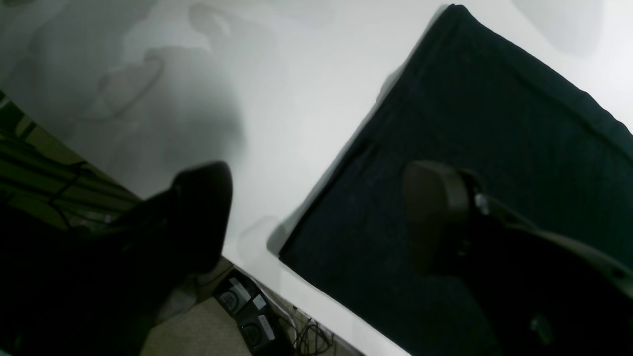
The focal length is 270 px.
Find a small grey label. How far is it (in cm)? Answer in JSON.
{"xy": [262, 318], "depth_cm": 81.4}
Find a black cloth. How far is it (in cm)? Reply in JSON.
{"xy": [480, 111], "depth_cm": 27.3}
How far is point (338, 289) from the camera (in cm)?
22.5
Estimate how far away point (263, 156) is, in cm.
24.2
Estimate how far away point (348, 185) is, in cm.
24.3
